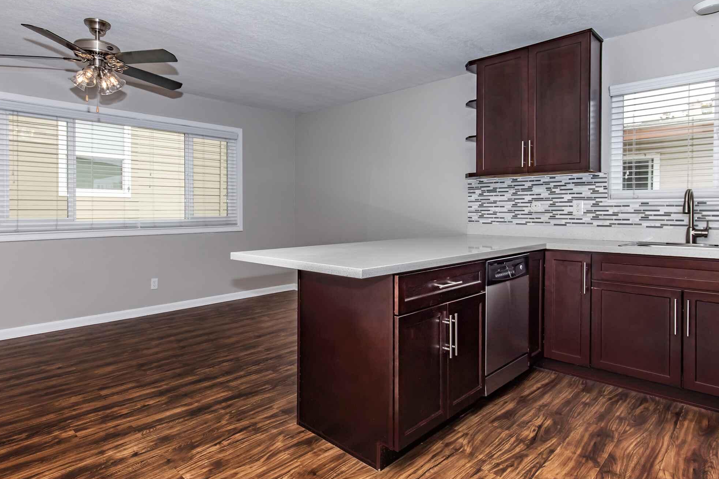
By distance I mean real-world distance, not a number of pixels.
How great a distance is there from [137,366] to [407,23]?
3.09 m

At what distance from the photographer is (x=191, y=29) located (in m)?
2.94

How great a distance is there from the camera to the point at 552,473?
1885 millimetres

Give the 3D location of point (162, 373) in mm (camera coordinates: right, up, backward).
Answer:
(-1364, -919, -2954)

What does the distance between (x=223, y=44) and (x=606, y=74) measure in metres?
2.93

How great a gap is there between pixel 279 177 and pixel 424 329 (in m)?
4.20

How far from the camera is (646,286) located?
2.60 m

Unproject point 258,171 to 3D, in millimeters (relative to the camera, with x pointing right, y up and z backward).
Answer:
(-1305, 889, -5462)

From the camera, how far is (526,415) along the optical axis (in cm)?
241

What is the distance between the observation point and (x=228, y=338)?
147 inches

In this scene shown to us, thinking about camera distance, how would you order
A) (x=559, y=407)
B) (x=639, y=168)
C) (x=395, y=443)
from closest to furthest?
(x=395, y=443), (x=559, y=407), (x=639, y=168)

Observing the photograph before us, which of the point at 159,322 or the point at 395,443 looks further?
the point at 159,322

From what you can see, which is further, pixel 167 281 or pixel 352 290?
pixel 167 281

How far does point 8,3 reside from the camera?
254cm

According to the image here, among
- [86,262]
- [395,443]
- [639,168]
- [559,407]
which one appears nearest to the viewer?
[395,443]

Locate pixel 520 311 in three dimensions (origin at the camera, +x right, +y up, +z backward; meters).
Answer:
(0.99, -0.44, -2.72)

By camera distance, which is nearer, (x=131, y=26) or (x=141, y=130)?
(x=131, y=26)

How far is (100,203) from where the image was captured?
4187mm

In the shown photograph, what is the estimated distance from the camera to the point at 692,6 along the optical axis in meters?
2.71

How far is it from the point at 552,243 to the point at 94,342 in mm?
3693

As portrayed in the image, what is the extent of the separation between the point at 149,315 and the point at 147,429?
8.34 ft

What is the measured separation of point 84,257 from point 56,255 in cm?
23

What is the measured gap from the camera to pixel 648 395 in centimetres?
269
